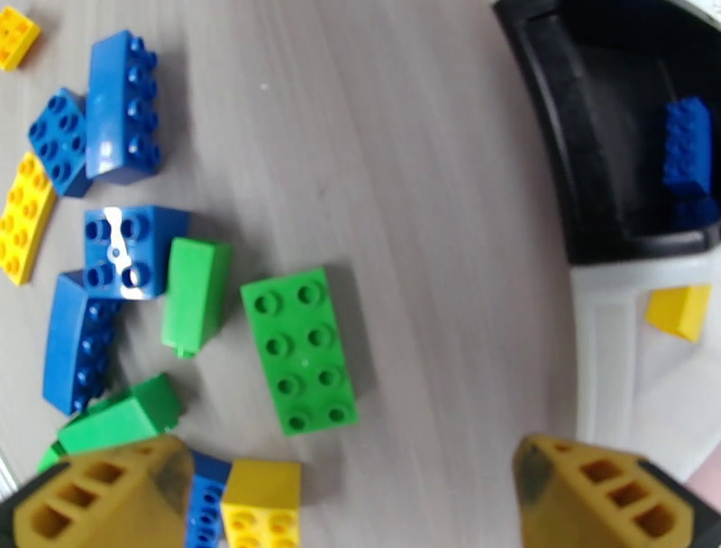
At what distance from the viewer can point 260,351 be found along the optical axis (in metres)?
0.14

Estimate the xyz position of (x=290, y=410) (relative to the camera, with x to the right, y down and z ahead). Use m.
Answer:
(-0.026, 0.052, 0.141)

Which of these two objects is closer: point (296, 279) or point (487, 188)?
point (296, 279)

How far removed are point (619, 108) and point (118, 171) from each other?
0.26 m

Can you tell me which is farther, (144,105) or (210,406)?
(210,406)

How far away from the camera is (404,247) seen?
0.16 m

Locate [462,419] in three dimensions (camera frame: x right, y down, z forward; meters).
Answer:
(0.052, 0.070, 0.171)

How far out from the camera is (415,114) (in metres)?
0.15

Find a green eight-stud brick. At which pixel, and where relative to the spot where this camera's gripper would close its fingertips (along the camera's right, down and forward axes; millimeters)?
(298, 352), offset (-24, -21, 50)

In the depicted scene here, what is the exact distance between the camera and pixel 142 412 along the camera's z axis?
124 mm

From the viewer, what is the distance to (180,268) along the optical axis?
0.12m

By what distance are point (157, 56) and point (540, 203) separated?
0.20m

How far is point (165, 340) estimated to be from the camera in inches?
4.84

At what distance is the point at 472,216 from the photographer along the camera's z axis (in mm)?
160

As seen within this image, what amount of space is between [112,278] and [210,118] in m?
0.08

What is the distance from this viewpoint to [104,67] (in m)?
0.11

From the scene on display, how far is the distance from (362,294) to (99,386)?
134 millimetres
